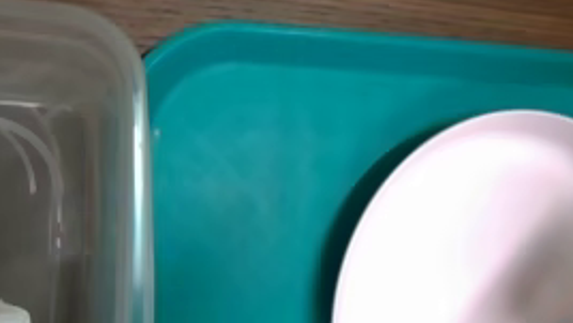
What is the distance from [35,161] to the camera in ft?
0.88

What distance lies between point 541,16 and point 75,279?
248 millimetres

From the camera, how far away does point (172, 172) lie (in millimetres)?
283

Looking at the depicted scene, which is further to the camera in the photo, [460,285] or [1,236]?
[460,285]

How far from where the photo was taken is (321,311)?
0.30 m

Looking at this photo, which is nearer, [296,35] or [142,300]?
[142,300]

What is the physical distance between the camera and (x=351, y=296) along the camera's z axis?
29.4 centimetres

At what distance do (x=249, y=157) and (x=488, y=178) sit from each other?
4.41 inches

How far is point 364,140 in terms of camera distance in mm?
305

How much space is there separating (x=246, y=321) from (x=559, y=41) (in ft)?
0.67

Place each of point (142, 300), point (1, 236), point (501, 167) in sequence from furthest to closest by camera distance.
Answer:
point (501, 167) → point (1, 236) → point (142, 300)

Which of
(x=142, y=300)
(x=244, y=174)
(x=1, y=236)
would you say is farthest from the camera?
(x=244, y=174)

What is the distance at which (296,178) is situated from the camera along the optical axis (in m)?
0.30

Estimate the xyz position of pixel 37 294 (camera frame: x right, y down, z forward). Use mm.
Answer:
(-94, 50, 267)

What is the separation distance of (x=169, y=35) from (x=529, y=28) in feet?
0.57

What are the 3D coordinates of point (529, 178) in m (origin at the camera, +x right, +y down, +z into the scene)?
(0.115, 0.008, 0.322)

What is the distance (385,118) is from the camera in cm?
30.9

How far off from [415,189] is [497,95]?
0.06m

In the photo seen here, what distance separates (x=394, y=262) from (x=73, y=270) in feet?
0.44

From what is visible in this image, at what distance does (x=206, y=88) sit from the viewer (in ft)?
0.94

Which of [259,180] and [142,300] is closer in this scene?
[142,300]

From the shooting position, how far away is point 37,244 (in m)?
0.27

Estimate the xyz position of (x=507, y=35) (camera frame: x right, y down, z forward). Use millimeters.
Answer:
(108, -61, 333)
